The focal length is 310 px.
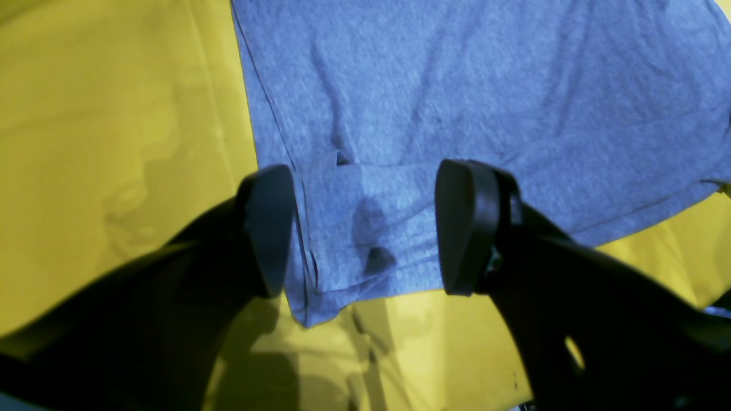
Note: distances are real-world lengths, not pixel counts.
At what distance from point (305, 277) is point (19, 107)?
227 mm

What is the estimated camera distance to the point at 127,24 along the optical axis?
234mm

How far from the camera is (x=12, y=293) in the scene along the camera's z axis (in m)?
0.179

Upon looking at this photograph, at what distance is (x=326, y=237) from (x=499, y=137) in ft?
0.549

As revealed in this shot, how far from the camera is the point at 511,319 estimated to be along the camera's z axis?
82 mm

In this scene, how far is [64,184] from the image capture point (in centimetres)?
19.8

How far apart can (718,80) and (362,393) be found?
18.37 inches

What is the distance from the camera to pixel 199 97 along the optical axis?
0.746ft

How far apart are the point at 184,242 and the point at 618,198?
0.320 metres

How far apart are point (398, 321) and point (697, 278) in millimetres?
274

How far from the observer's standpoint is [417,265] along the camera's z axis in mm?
221

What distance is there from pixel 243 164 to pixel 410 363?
180 millimetres

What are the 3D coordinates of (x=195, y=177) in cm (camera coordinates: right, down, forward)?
(-12.1, -2.2, 21.2)

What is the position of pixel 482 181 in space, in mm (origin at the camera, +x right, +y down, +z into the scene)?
(28, -7, 79)

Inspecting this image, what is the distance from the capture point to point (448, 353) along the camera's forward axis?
0.213 meters

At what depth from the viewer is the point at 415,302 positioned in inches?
8.57

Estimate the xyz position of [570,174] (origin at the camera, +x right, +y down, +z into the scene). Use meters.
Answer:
(0.170, -0.029, 0.263)

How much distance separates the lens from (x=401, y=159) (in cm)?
24.2
